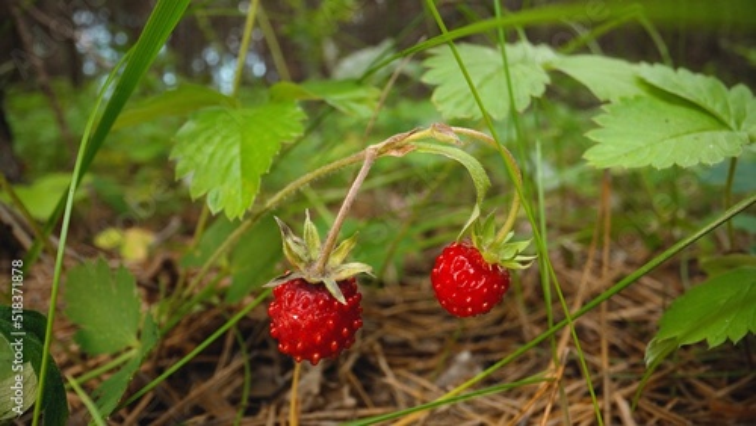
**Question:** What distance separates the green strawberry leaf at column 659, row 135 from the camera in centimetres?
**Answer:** 13.5

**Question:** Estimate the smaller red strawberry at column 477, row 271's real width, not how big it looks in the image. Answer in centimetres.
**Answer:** 1.1

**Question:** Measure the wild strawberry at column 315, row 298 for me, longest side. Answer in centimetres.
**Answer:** 2.1

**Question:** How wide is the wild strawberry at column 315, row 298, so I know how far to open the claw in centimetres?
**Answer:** 1.2

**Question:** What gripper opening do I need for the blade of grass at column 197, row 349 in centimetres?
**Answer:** 0.1

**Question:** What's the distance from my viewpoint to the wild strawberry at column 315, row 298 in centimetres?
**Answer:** 11.4

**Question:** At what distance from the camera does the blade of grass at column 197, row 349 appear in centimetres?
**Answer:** 13.3

